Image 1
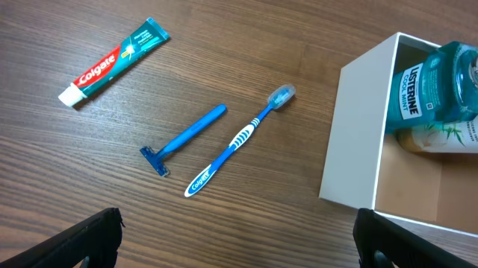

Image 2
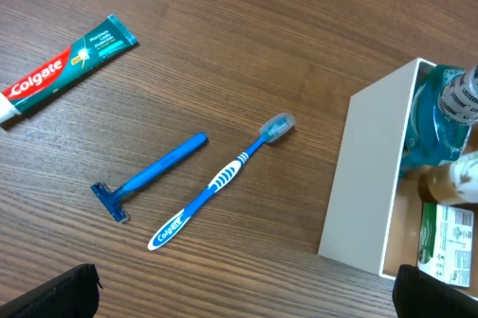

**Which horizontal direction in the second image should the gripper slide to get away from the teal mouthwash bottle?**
Left.

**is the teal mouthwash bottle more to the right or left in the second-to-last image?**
Right.

